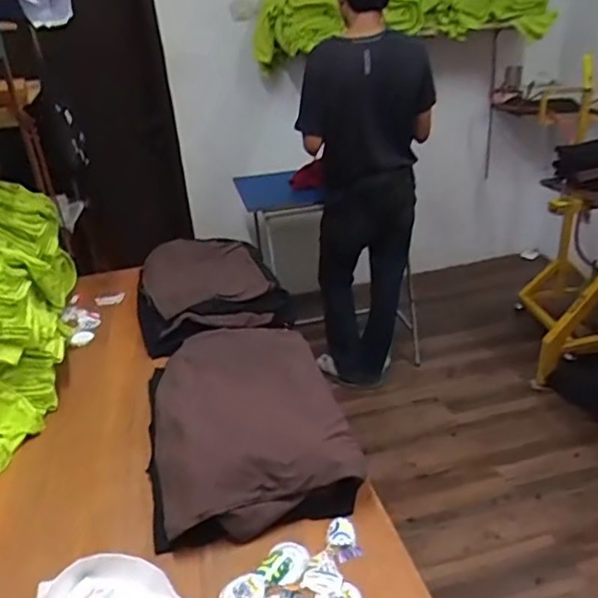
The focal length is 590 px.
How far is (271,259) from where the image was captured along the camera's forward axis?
2688mm

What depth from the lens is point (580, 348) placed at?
8.742 ft

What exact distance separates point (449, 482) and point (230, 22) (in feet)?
7.123

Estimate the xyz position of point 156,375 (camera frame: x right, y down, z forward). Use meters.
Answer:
(-0.320, 0.171, 1.326)

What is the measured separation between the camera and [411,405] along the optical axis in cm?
252.1

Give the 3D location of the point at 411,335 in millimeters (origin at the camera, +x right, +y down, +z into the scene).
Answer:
(543, 175, 2832)

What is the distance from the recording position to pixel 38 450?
44.42 inches

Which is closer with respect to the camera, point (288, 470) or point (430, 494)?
point (288, 470)

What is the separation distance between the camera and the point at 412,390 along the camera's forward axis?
261.8 centimetres

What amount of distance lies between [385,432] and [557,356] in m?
0.958

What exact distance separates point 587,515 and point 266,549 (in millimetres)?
1494

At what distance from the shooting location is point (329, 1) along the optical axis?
2218mm

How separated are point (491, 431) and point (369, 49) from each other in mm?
1508

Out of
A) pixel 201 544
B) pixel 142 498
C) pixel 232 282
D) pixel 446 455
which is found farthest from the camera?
pixel 446 455

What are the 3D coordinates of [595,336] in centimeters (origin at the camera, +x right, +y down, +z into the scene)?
(133.7, 17.1, 265.6)

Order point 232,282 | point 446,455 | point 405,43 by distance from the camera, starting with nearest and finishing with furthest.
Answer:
point 232,282 → point 405,43 → point 446,455

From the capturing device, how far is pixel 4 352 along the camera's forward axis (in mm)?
1154

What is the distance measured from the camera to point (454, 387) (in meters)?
2.659

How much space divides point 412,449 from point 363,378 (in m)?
0.477

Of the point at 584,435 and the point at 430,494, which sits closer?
the point at 430,494

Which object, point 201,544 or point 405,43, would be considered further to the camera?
point 405,43

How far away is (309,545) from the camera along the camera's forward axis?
93.4 cm

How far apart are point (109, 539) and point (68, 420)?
15.55 inches
